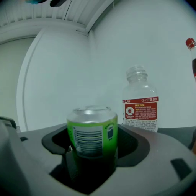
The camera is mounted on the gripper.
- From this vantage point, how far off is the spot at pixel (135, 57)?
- The camera is 40.5 cm from the spot at pixel (135, 57).
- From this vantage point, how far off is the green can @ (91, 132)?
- The camera is 5.1 cm from the green can @ (91, 132).
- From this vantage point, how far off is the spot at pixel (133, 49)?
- The camera is 40.1 cm from the spot at pixel (133, 49).
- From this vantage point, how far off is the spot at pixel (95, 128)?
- The camera is 5.0 cm from the spot at pixel (95, 128).
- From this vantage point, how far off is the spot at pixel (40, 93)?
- The camera is 48.3 cm from the spot at pixel (40, 93).
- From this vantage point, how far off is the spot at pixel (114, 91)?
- The camera is 63.0 cm from the spot at pixel (114, 91).
